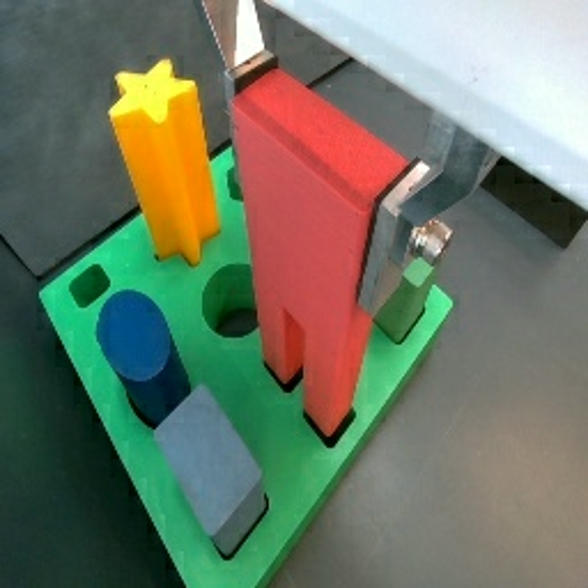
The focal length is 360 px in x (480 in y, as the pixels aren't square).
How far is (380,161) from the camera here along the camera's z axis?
0.12 meters

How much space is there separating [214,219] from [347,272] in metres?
0.19

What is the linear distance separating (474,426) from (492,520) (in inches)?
2.04

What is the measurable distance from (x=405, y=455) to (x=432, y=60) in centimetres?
24.7

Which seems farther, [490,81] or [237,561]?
[237,561]

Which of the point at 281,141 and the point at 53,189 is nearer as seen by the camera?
the point at 281,141

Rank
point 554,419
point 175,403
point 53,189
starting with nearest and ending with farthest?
point 175,403 < point 554,419 < point 53,189

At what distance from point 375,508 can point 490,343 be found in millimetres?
154

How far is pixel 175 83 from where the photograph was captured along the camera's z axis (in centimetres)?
22.6

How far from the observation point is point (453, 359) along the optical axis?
309 millimetres

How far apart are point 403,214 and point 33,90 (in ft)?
1.22

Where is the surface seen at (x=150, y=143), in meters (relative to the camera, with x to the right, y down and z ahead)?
(-0.087, -0.073, 0.228)

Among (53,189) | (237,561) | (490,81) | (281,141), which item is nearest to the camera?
(490,81)

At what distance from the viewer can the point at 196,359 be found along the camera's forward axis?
254 millimetres

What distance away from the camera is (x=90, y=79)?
0.35m

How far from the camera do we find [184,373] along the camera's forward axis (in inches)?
9.19

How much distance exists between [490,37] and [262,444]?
203mm

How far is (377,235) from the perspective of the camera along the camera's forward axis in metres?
0.12

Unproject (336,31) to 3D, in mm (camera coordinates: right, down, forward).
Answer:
(11, -46, 82)

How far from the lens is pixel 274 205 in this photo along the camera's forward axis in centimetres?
14.8

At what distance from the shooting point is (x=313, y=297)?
159 mm

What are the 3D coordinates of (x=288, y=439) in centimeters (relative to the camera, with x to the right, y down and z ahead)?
(0.1, 6.9, 23.0)
